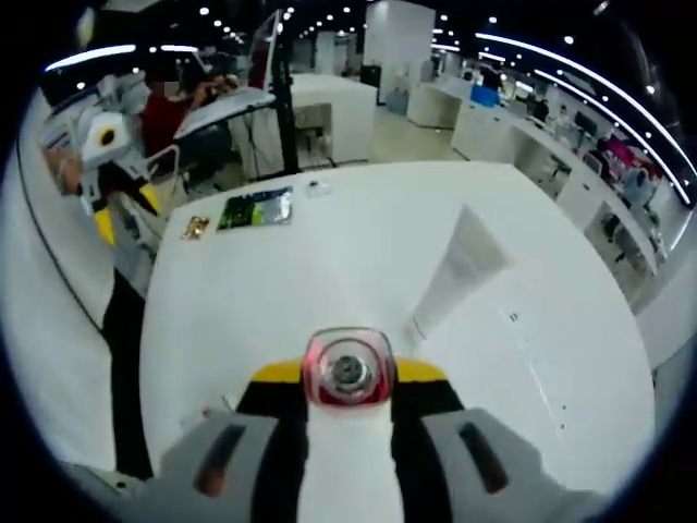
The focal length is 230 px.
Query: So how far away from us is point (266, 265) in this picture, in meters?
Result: The depth is 0.344 m.
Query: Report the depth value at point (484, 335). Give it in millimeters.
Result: About 276 mm from the camera.
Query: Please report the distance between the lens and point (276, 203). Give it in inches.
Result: Estimated at 17.4 in.
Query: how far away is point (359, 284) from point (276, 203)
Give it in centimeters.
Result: Approximately 25.2 cm.
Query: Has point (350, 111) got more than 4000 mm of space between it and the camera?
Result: No.
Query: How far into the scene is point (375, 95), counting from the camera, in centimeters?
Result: It's about 153.6 cm away.
